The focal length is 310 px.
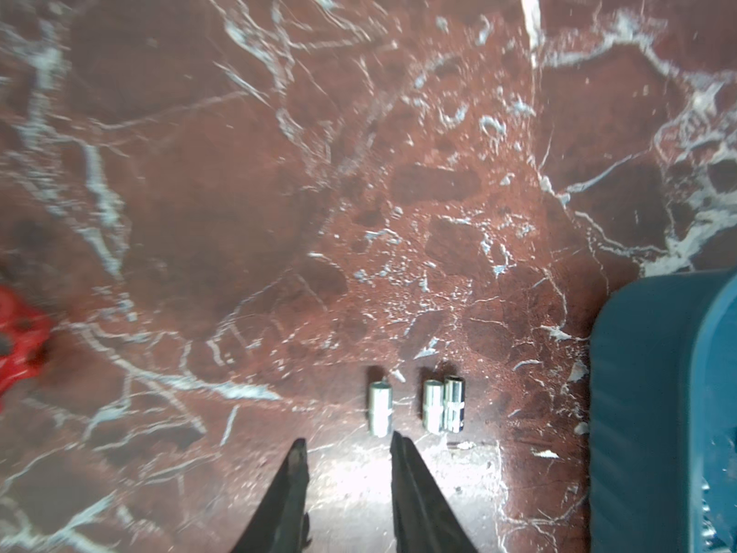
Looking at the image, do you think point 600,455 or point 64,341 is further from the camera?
point 600,455

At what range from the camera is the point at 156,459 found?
6.35 inches

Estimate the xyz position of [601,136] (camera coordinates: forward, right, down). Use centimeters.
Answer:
(19.5, 14.0, -7.9)

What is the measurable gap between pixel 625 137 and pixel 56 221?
1.076 feet

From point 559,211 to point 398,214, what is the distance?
98 mm

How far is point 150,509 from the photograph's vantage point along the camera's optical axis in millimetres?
161

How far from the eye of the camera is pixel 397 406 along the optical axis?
17.8 centimetres

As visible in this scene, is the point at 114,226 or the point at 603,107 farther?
the point at 603,107

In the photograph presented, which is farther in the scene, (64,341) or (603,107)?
(603,107)

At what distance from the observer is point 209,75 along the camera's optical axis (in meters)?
0.17

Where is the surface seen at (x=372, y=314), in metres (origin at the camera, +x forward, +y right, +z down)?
(0.177, 0.002, 0.020)

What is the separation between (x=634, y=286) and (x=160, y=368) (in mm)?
261

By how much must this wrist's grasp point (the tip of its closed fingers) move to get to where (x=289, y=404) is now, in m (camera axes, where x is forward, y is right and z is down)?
(0.075, -0.039, 0.017)

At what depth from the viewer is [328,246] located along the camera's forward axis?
0.17 m

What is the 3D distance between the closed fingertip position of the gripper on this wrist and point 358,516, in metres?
0.11

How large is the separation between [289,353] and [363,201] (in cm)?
9.0

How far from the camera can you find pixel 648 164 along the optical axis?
19.9cm

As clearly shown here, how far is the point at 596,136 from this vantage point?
0.20 meters

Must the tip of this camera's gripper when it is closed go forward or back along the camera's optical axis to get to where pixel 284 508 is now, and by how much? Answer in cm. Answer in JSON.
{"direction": "back", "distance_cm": 3.0}

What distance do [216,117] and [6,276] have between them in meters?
0.14

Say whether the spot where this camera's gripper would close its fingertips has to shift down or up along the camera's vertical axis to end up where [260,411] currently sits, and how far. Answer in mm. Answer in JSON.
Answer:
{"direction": "down", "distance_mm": 19}

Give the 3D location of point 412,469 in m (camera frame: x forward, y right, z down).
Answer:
(0.079, 0.011, 0.045)

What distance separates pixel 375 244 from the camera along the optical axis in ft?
0.58

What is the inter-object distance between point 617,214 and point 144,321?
0.916 ft

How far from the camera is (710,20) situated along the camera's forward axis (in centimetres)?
20.5
